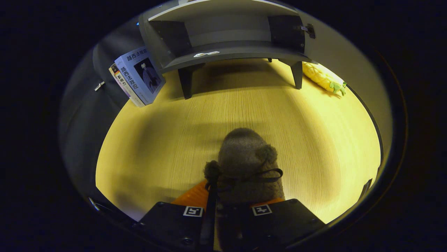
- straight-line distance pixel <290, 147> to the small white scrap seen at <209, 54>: 28.3 cm
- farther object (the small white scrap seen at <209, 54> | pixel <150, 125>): pixel <150, 125>
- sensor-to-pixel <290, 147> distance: 17.9 cm
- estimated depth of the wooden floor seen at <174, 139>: 22.4 cm
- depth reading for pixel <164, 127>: 24.9 cm
